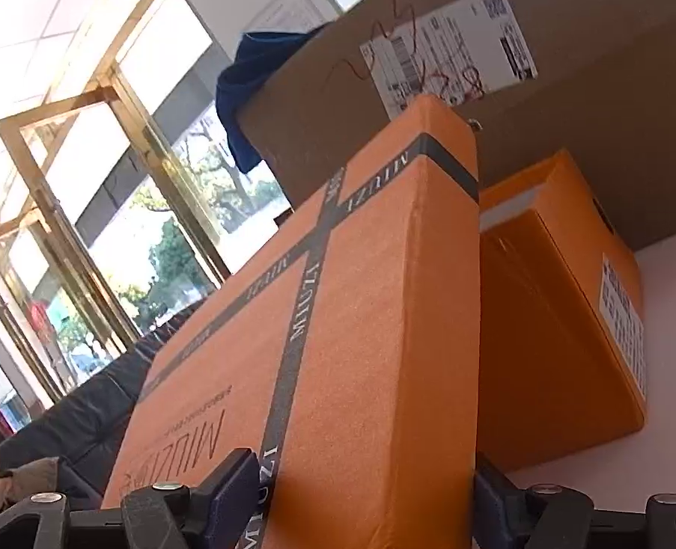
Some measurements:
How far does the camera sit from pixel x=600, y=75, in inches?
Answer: about 13.6 inches
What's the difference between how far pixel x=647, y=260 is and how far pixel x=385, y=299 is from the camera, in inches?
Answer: about 8.7 inches
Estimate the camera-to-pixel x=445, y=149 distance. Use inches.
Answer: about 6.7 inches
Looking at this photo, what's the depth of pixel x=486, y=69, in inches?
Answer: about 15.2 inches
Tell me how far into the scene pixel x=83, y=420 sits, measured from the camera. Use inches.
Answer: about 69.2 inches
